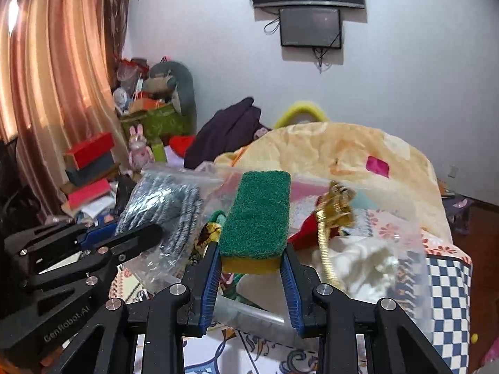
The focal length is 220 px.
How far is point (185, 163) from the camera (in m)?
0.883
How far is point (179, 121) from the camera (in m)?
1.631
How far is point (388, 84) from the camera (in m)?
1.053
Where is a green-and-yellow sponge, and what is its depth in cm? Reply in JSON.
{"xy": [253, 240], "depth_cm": 10.9}
